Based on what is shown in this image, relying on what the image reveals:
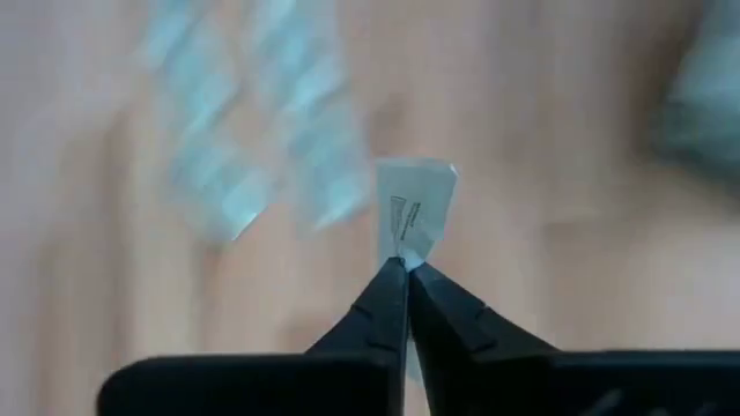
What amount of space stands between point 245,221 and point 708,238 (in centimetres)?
23.2

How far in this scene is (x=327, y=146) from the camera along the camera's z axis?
0.664 ft

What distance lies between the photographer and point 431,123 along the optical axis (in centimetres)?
19.7

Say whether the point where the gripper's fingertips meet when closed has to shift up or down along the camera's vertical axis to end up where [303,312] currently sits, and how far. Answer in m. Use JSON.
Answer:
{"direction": "down", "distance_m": 0.037}

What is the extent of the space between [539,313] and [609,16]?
154mm

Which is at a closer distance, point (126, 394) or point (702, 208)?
point (126, 394)

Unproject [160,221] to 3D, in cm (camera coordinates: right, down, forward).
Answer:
(-12.3, 0.7, 21.2)

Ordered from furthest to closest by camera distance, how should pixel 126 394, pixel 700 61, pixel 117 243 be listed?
pixel 117 243
pixel 700 61
pixel 126 394

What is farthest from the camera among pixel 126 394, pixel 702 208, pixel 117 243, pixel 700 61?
pixel 117 243

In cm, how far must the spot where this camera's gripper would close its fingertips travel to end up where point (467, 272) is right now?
9.0

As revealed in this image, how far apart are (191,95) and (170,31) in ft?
0.134

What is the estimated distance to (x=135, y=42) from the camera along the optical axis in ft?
0.718

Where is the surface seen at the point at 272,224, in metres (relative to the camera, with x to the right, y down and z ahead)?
(-0.057, 0.009, 0.204)

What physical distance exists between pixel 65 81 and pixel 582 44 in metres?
0.292

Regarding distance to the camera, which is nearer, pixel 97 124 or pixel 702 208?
pixel 702 208

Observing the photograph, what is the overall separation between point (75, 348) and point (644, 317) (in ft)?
1.004

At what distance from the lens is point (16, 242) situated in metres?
0.221

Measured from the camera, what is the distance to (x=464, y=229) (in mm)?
192

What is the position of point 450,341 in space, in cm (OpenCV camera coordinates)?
(1.3, 2.4, 6.7)

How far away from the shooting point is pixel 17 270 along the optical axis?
221 mm

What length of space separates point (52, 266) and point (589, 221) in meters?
0.298

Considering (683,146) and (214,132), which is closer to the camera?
(683,146)

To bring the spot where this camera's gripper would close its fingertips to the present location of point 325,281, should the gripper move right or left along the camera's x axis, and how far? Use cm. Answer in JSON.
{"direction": "left", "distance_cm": 3.8}

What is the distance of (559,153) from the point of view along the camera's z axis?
0.188 m

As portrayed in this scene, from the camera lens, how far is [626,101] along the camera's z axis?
0.609 feet

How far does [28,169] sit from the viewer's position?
0.730 ft

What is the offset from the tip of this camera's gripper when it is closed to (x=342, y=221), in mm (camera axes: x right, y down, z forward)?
(-29, -12, 91)
